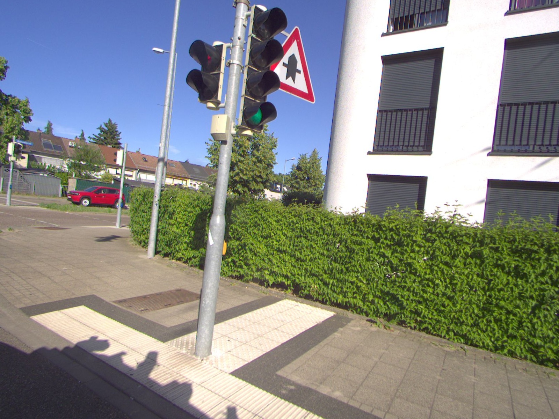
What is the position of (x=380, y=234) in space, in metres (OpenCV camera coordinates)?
(1.47, 0.35, 5.00)

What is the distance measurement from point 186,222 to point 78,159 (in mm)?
42570

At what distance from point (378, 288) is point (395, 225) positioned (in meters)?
0.96

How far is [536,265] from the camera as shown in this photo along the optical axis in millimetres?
3953

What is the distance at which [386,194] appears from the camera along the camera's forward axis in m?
8.52

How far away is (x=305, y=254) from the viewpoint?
18.4ft

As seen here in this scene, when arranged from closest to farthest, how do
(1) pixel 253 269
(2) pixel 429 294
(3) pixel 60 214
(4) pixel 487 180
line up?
(2) pixel 429 294, (1) pixel 253 269, (4) pixel 487 180, (3) pixel 60 214

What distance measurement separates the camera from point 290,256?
5.77m

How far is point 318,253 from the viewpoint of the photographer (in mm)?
5472

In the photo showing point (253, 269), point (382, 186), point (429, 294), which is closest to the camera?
point (429, 294)

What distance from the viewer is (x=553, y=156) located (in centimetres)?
665

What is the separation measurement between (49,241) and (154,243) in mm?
2903

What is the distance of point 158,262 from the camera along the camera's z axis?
716 cm

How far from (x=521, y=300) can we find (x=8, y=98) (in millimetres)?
34494

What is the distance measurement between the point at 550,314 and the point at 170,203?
6.62m

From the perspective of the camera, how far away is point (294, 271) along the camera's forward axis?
5683mm

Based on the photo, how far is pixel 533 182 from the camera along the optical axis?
686 cm

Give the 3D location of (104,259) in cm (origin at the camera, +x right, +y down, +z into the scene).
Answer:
(-343, 95, 673)

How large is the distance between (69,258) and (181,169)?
61.6 m

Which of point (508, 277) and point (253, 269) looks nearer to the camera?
point (508, 277)

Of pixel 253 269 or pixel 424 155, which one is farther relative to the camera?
pixel 424 155

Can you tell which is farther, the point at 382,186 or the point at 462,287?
the point at 382,186

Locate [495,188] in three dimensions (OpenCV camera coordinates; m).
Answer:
(4.55, -0.42, 7.25)
